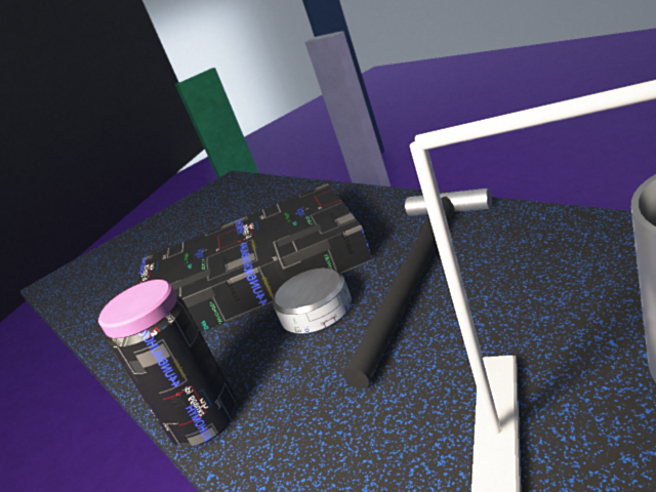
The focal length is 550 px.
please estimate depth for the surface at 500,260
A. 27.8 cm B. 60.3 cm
B
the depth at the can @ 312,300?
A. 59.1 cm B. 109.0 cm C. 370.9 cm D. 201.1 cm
A
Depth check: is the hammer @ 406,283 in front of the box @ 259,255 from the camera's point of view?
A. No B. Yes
B
